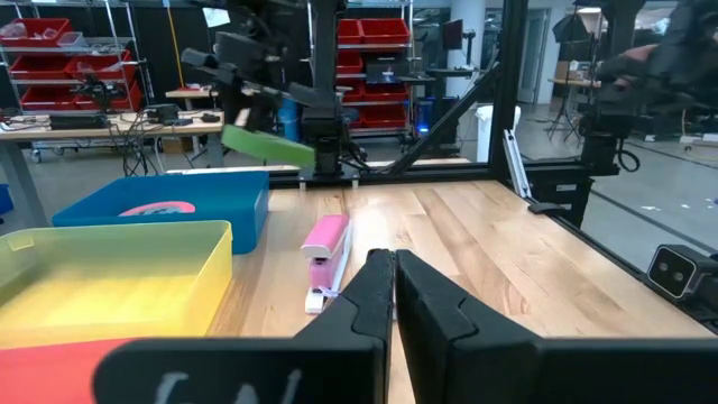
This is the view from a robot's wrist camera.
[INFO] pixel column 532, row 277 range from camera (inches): 16.9
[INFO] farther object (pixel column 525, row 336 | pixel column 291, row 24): pixel column 291, row 24
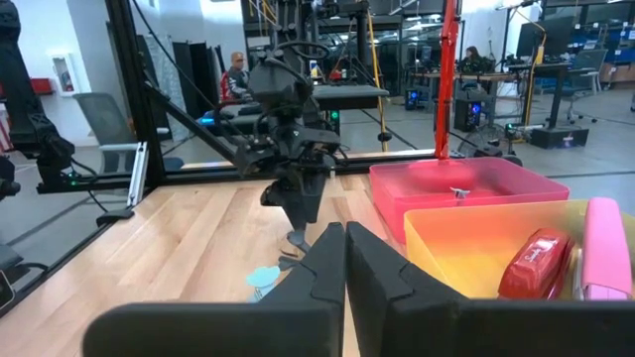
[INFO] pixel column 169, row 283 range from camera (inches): 15.9
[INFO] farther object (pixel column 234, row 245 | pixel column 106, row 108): pixel column 106, row 108
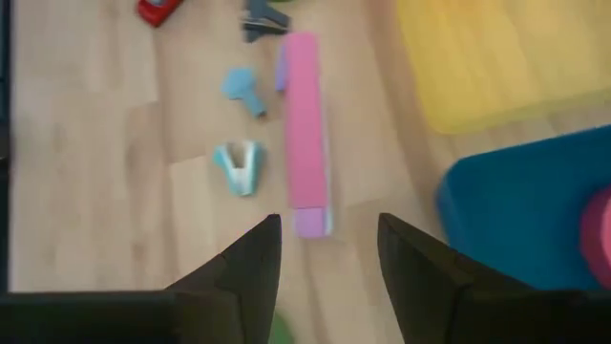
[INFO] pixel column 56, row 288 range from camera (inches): 12.9
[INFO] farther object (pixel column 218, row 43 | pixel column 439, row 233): pixel column 218, row 43
